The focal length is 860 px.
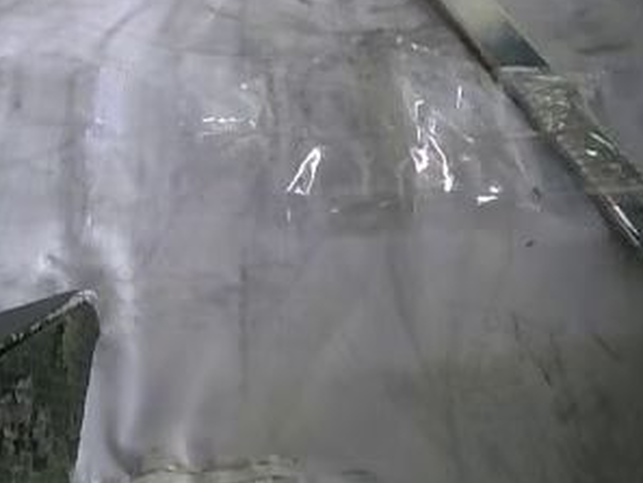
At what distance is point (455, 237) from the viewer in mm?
118

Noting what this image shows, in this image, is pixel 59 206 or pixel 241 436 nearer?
pixel 241 436

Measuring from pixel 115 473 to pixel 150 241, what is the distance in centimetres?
3.4

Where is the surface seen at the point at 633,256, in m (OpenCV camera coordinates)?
(0.041, 0.002, 0.114)

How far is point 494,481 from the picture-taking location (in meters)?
0.10

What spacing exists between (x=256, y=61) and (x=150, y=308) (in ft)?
0.17

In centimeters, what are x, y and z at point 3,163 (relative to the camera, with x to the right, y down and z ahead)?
(-4.8, -1.2, 12.9)

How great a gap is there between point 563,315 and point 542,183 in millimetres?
23

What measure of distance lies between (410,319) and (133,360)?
0.115ft

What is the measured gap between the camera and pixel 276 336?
109mm

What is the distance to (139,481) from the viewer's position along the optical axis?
0.315ft

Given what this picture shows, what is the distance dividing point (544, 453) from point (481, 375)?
1.2 centimetres

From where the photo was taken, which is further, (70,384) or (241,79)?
(241,79)

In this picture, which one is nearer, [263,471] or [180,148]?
[263,471]

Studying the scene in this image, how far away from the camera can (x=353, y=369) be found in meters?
0.10

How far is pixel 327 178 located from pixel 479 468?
0.05m

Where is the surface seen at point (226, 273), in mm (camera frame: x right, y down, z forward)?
(-13, 4, 116)

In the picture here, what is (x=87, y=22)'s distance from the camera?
0.15 metres

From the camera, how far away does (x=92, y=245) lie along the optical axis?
11.9cm

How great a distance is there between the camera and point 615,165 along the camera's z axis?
12.5 centimetres

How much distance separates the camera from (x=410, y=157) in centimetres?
12.8
